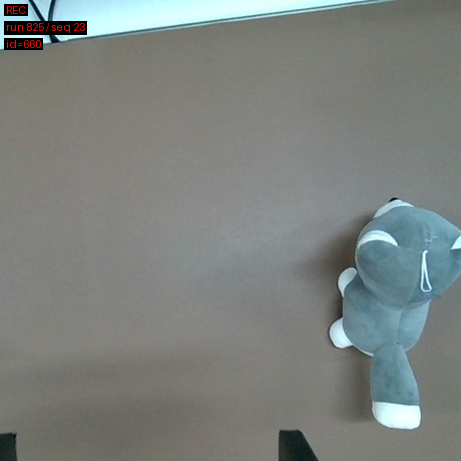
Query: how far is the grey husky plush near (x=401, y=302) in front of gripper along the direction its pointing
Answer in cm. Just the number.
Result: 34.6
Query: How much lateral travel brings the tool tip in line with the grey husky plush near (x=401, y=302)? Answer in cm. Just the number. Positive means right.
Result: 27.3
